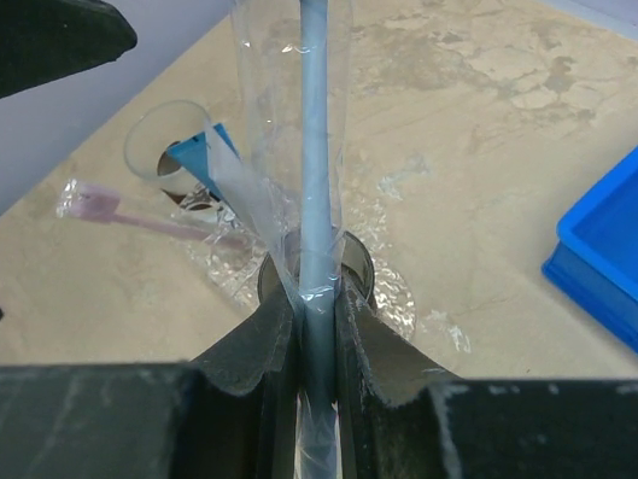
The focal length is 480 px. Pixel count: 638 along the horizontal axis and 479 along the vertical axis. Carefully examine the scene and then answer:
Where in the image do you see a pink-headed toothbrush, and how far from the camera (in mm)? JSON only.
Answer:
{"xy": [126, 217], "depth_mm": 344}

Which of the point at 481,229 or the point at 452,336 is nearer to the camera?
the point at 452,336

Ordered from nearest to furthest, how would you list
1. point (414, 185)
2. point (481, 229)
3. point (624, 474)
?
point (624, 474), point (481, 229), point (414, 185)

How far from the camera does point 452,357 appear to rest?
394 millimetres

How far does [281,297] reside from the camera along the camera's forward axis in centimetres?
12.1

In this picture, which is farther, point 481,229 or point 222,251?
point 222,251

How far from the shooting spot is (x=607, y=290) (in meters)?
0.332

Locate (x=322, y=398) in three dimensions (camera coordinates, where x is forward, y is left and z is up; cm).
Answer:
(11.1, -0.1, -3.7)

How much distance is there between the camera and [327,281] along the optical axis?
0.115m

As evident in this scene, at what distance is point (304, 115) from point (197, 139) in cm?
26.7

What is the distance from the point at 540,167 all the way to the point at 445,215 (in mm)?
101

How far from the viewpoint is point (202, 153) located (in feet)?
1.176

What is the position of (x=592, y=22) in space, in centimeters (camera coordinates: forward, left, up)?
(50.1, -29.6, 23.5)

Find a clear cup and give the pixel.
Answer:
(164, 144)

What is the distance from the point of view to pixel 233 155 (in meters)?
0.345

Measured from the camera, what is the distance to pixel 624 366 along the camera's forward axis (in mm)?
363

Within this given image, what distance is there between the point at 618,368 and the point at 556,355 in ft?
0.145

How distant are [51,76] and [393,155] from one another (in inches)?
14.65

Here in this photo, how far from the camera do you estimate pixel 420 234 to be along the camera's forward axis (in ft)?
1.454
